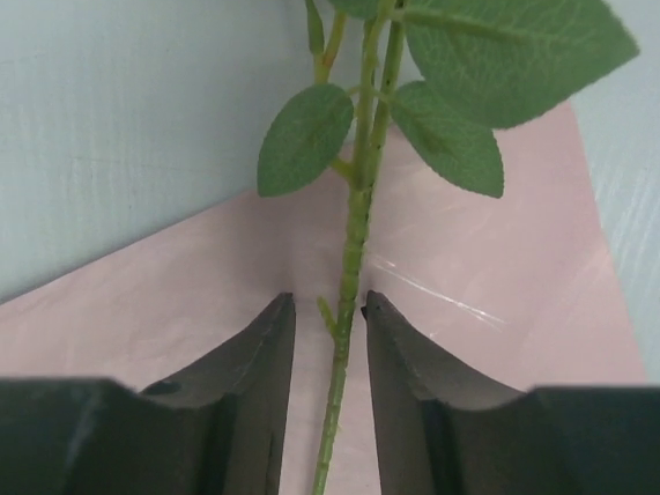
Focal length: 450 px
**Compute the depth of the stem at (355, 243) in camera coordinates. (in cm) Round it. Digits only.**
14

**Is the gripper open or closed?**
The gripper is partly open, with a gap between its fingertips.

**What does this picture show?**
Two dark gripper fingers are positioned on either side of a green, leafy stem lying over a pale pink sheet on a light surface.

**How far does point (380, 80) lie from the point of view of this shot? (in cm) Round it. Digits only.**
12

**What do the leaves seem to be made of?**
Fabric or plastic, like an artificial plant

